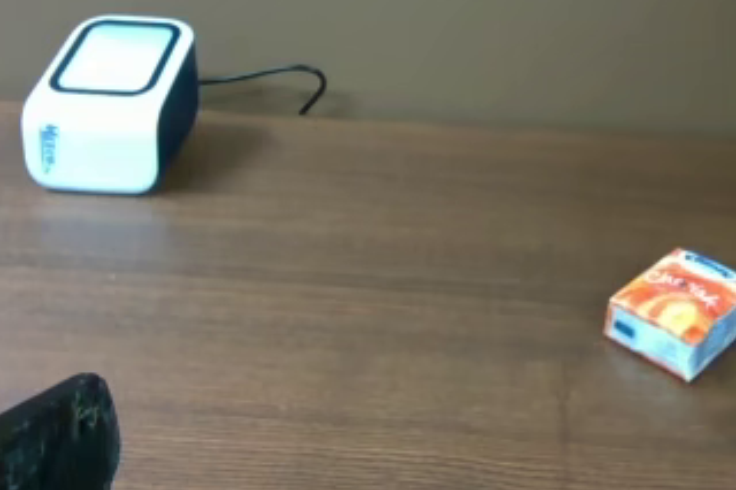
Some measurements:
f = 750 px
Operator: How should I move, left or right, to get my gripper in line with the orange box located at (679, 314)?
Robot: right
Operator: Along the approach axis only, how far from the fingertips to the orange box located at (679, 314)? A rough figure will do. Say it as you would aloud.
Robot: two hundred thirty-two millimetres
